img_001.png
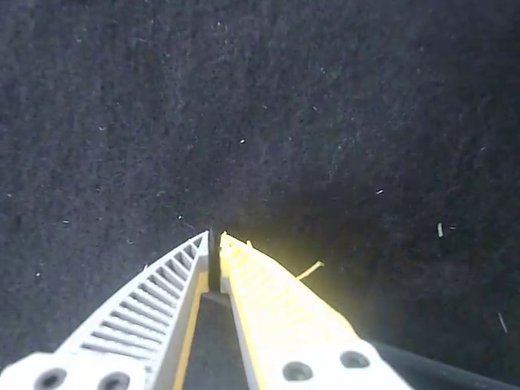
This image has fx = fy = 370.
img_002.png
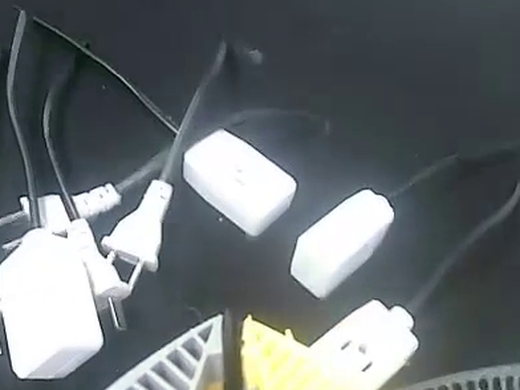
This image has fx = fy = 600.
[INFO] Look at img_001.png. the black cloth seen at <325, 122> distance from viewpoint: 116 mm
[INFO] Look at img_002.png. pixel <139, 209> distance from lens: 265 mm
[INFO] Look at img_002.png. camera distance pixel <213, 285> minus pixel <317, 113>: -72 mm
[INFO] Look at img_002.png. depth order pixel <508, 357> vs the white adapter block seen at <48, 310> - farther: pixel <508, 357>
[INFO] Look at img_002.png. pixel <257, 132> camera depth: 319 mm
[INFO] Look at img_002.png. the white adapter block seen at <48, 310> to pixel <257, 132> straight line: 147 mm
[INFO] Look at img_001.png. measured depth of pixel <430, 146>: 112 mm
